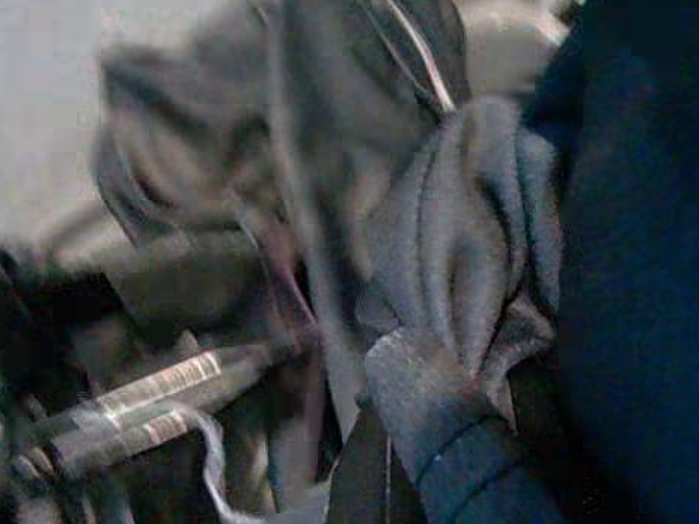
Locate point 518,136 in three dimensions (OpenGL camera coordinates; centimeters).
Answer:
(2.6, 1.9, -9.1)

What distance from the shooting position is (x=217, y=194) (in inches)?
7.76

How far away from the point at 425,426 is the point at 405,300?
0.03 meters

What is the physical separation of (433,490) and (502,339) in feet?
0.09

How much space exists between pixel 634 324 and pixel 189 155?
0.17m

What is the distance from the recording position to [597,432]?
0.07 meters

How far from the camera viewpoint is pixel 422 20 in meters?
0.23

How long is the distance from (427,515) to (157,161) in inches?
6.65

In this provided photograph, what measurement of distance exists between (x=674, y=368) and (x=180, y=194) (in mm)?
164

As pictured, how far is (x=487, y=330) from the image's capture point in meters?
0.08

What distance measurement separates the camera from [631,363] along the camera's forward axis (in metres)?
0.07

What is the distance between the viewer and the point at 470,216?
91mm

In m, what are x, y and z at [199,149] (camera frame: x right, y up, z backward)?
(-0.049, 0.037, -0.206)

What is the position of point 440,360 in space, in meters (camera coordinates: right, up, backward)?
(0.011, -0.012, -0.075)

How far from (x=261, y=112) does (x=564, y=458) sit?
0.17 meters

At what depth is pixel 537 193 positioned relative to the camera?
8.9 centimetres

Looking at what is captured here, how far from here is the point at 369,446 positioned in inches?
2.99

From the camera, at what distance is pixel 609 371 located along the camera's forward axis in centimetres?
6.9
